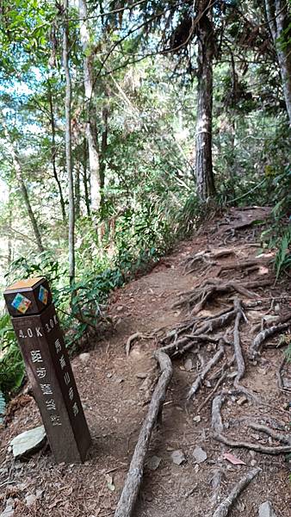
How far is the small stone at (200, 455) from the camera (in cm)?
231.4
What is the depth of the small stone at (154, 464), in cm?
231.1
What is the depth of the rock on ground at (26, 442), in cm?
255.8
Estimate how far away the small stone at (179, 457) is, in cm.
233.4
